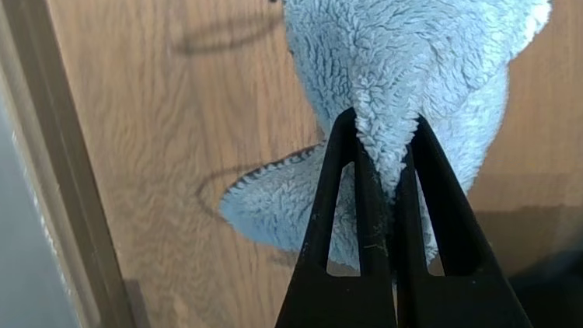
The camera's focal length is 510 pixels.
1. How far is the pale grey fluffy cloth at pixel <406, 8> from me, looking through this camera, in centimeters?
Close to 11.5 cm.
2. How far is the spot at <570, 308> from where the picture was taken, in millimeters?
Roughly 473 mm.
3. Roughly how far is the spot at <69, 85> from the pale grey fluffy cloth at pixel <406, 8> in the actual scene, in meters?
I'd say 0.447 m.
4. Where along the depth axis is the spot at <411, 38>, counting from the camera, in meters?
Roughly 0.112 m.
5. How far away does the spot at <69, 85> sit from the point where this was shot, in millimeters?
Maybe 494 mm.
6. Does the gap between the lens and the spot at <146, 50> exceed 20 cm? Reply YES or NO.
YES
